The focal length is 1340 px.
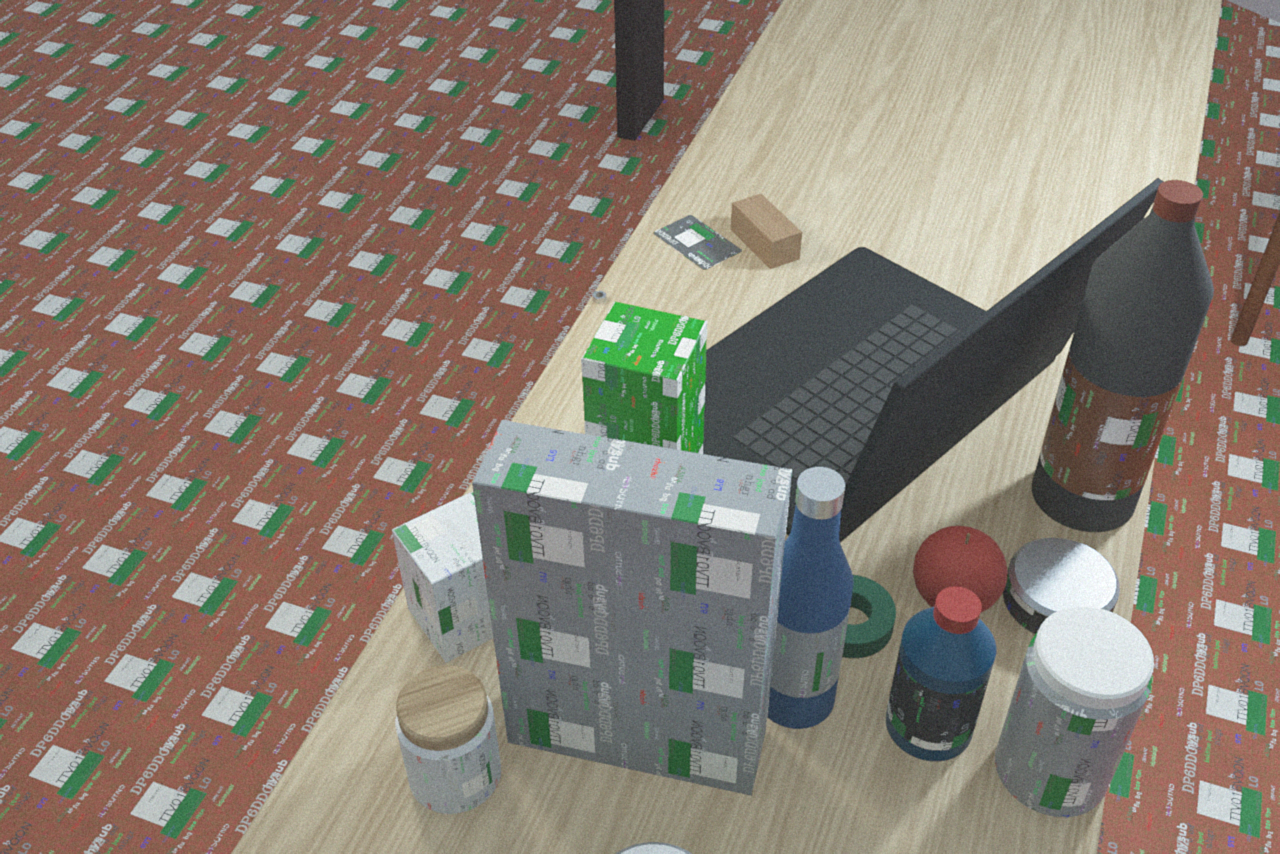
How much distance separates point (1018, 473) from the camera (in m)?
1.181

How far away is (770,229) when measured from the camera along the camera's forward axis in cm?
138.6

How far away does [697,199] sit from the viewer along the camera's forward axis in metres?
1.489

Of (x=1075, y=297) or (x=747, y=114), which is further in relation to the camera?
(x=747, y=114)

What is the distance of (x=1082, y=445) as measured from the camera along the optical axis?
1.075 meters

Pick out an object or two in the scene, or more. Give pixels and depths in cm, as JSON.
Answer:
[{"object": "laptop", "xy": [864, 340], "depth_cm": 129.3}, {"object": "jar", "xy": [448, 739], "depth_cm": 88.2}]

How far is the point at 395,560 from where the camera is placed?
1934 mm

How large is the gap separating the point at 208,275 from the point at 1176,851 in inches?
71.37

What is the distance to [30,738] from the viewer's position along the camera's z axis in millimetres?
1724

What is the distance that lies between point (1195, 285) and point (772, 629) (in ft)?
1.321

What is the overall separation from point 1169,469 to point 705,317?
1.043m

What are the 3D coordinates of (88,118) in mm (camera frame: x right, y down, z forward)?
(-1154, -646, 2814)

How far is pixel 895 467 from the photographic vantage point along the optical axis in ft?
3.563

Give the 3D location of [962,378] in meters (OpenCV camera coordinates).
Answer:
(0.251, -0.038, 1.047)

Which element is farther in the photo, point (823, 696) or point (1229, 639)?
point (1229, 639)

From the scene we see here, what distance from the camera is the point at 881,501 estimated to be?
44.72 inches

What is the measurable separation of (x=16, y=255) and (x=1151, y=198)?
207.9cm

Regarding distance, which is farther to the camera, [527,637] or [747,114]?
[747,114]
